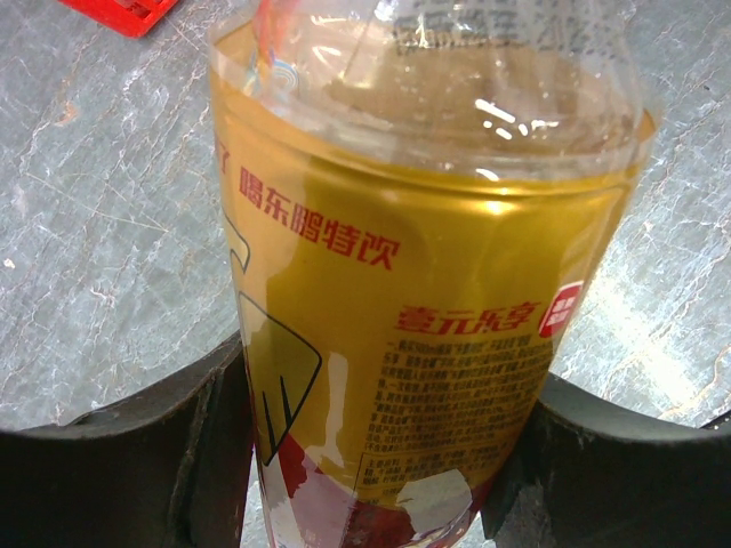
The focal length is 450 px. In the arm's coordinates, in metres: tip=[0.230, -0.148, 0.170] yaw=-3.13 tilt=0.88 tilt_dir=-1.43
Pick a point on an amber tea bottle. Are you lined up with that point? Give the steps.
Amber tea bottle: pixel (423, 287)
Spot straight below the gripper: (366, 334)
Error right in the picture ≈ 0.022 m
Error up in the picture ≈ 0.018 m
Picture right, in the arm's axes = (cos(yaw), sin(yaw)) = (cos(-3.13), sin(-3.13)) = (-1.000, -0.012)
Picture up, in the arm's axes = (-sin(yaw), cos(yaw)) = (0.012, -1.000)
Move = error right · picture right + error up · picture up = 0.022 · (-1.000, -0.012) + 0.018 · (0.012, -1.000) = (-0.022, -0.018) m
New position = tip + move = (0.230, -0.148) + (-0.022, -0.018) = (0.208, -0.166) m
Length of the move = √((-0.022)² + (-0.018)²) = 0.028 m
Lined up (within 0.02 m)? 0.028 ≥ 0.02, so no
